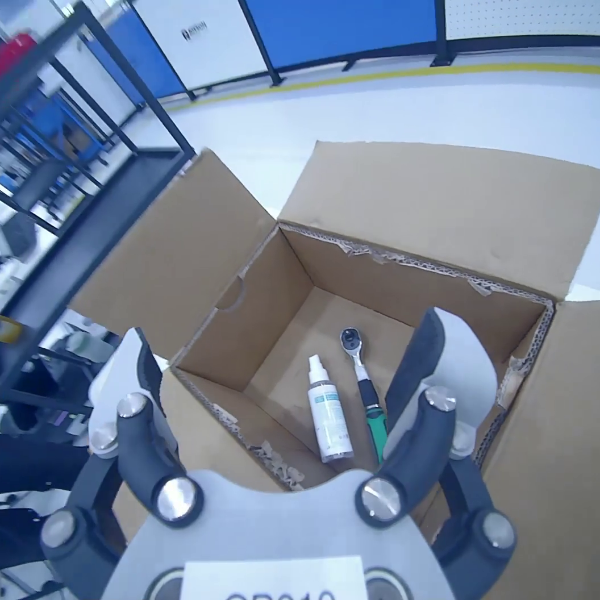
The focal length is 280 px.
What's the depth to the box seen at x=382, y=234 in cm? Just the number.

28.1

how wide the bottle seen at x=332, y=432 is in cm? Just the number.

3.8

How long is the bottle seen at x=332, y=432 in actual size in cm? Just the number.

12.9

